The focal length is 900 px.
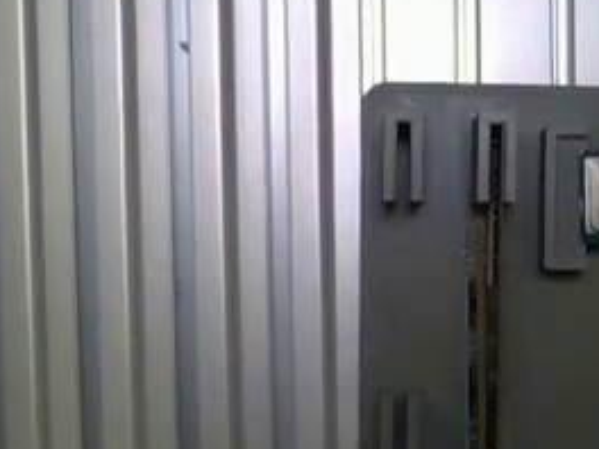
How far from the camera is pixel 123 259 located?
1.239 feet

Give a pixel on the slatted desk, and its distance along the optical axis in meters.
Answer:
(141, 320), 0.377 meters

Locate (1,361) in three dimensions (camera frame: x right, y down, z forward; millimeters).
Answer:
(-122, 57, 382)

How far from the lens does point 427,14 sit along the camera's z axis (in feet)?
1.21

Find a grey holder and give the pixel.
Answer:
[593,434]

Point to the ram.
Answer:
(479, 366)

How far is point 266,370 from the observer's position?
37.0 centimetres

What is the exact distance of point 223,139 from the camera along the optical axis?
376mm

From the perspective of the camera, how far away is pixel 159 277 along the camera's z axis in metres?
0.38

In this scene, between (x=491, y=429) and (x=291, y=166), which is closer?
(x=491, y=429)

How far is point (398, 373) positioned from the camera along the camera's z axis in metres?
0.36

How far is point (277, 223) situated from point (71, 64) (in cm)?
10.5

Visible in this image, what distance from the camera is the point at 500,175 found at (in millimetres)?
338

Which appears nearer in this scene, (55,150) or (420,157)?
(420,157)

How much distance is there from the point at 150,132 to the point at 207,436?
12.6cm

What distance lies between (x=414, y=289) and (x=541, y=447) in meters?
0.08

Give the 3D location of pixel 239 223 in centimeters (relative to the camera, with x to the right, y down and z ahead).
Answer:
(-2.4, 0.0, 37.4)

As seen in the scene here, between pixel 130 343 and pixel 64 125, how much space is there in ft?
0.30

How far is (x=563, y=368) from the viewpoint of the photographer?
0.35 metres
